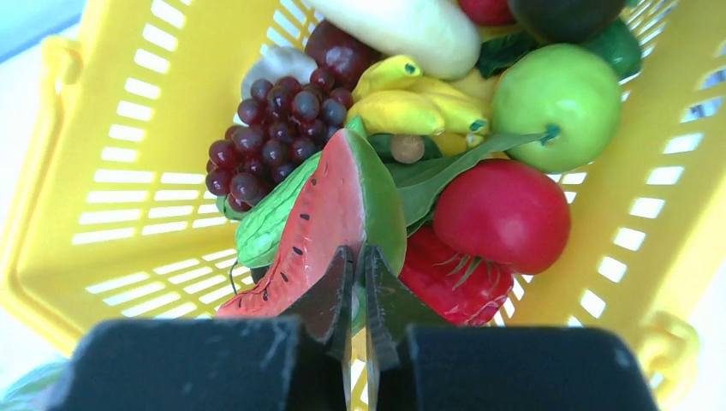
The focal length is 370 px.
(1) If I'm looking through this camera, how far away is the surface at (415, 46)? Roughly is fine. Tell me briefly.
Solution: The camera depth at the surface at (415, 46) is 30 centimetres.
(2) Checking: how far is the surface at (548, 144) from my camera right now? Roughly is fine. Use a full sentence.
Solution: From the viewpoint of this photo, the surface at (548, 144) is 22 centimetres away.
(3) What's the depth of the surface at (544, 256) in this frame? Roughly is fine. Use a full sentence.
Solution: The range from the camera to the surface at (544, 256) is 21 centimetres.
